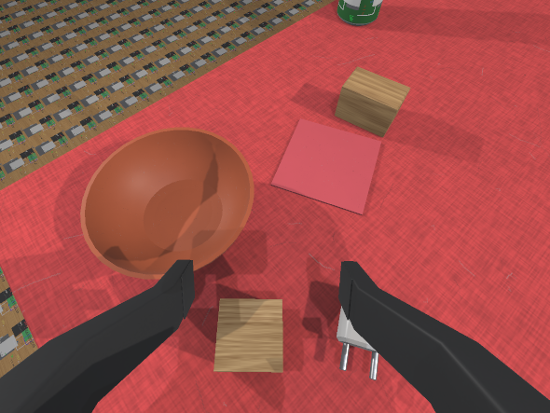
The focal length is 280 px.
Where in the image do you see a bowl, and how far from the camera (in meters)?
(167, 201), 0.242 meters

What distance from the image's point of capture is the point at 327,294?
0.213 metres

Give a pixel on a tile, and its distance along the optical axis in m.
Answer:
(328, 166), 0.261 m

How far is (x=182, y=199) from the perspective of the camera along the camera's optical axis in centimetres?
24.3

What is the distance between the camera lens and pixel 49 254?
226mm

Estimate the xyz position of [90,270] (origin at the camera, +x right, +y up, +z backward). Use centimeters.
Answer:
(-14.4, -5.0, -22.0)

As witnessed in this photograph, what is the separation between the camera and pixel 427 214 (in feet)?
0.794

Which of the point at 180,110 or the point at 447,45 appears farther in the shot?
the point at 447,45

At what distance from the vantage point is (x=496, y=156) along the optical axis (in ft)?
0.882

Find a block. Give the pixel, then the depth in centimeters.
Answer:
[249,336], 16.6 centimeters

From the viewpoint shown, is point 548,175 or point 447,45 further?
point 447,45

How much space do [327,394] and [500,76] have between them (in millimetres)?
370

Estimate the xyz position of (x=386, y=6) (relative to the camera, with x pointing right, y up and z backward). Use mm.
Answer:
(150, 268, -375)

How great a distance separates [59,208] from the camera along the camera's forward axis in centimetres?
24.4

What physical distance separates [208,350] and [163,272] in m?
0.062

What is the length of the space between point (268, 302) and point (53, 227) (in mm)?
197

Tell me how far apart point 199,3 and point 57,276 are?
7.695ft

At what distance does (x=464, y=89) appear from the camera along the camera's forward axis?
1.010 ft

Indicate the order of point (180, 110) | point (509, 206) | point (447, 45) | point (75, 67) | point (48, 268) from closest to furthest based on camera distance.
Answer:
1. point (48, 268)
2. point (509, 206)
3. point (180, 110)
4. point (447, 45)
5. point (75, 67)

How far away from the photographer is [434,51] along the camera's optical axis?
33.5 centimetres
